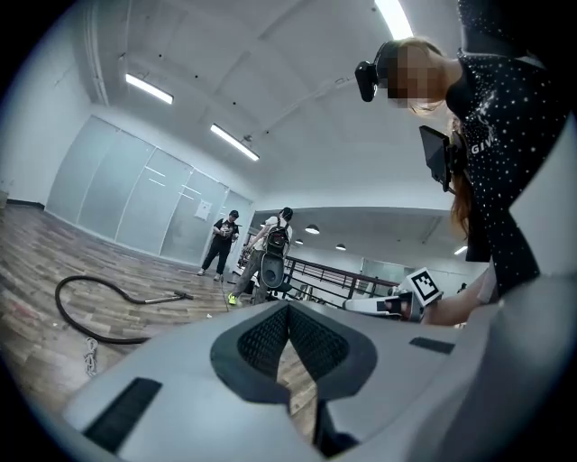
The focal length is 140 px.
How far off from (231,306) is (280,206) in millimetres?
2708

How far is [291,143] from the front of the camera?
10.622 ft

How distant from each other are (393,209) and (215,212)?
415.5cm

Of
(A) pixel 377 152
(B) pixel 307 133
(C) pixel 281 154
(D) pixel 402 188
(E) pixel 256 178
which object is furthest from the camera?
(E) pixel 256 178

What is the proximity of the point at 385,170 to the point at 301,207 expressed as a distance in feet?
6.417

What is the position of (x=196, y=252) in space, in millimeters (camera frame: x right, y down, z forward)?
(-2501, 558, 3242)

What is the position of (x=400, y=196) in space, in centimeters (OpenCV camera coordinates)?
(186.4, -58.9, 185.6)

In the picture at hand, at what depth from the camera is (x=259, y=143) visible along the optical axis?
3.454 meters

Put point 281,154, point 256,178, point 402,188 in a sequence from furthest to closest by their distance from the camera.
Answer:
point 256,178 > point 281,154 > point 402,188

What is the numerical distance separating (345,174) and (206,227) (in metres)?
3.741

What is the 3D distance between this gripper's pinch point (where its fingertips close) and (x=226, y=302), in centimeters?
232.6

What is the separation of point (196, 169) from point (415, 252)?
9.281 meters

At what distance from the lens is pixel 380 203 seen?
206.3 cm

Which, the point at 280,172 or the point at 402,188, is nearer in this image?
the point at 402,188

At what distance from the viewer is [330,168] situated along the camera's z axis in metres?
3.047

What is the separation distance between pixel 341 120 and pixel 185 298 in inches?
163.80

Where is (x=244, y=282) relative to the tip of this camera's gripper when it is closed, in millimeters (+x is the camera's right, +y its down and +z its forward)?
(-692, 746, 1878)

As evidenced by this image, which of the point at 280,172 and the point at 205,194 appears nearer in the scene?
the point at 205,194

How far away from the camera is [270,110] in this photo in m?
2.419

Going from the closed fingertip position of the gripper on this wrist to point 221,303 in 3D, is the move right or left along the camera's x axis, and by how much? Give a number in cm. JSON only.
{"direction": "left", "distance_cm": 104.1}

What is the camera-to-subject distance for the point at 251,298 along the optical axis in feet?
8.155

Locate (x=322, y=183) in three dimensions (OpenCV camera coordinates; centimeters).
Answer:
(78.6, -112.6, 304.3)

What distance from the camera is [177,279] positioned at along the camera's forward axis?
197.6 centimetres

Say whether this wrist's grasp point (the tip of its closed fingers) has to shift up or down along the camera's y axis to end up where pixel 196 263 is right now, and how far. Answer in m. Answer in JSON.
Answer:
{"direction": "down", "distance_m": 0.834}

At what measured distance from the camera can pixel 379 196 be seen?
210.7 centimetres

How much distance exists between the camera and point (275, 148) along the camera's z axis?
3510 millimetres
